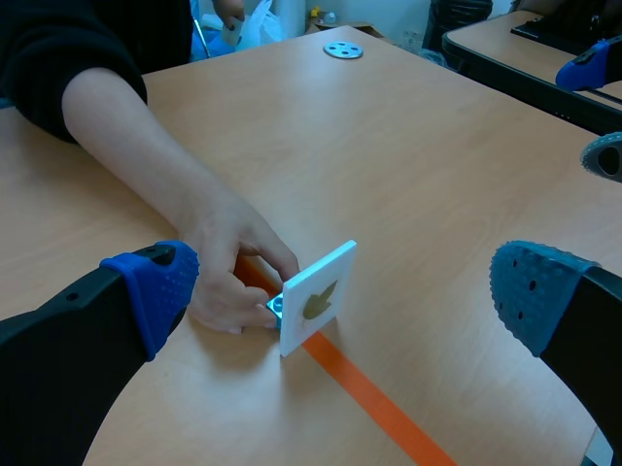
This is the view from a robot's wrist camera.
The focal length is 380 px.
The difference in camera distance, the spot at (271, 29) minus the spot at (198, 237), is 1641mm.
The spot at (268, 151) appears at a camera distance of 480mm.
Between the spot at (198, 237) and the spot at (344, 267), the distance is 115mm.
The spot at (408, 38) sits 2316mm from the camera.
Looking through the camera, the spot at (53, 292) is about 314mm away.
The spot at (344, 267) has a depth from the camera of 276mm.
